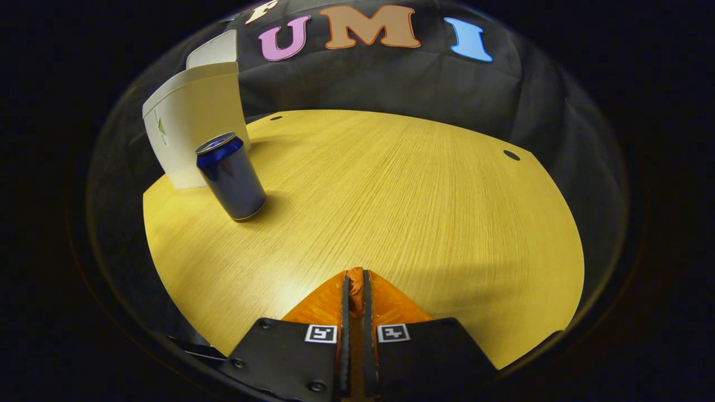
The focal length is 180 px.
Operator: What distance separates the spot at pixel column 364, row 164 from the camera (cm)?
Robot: Roughly 28.3 centimetres
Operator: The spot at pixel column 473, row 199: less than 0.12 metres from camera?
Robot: No
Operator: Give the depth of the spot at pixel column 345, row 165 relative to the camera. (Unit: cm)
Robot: Roughly 28.4 centimetres
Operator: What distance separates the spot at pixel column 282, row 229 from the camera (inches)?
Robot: Roughly 7.7 inches
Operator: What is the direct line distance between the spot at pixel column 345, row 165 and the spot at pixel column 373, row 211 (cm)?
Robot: Roughly 12.0 centimetres
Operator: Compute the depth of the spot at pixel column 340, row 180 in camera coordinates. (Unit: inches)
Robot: Roughly 10.1 inches
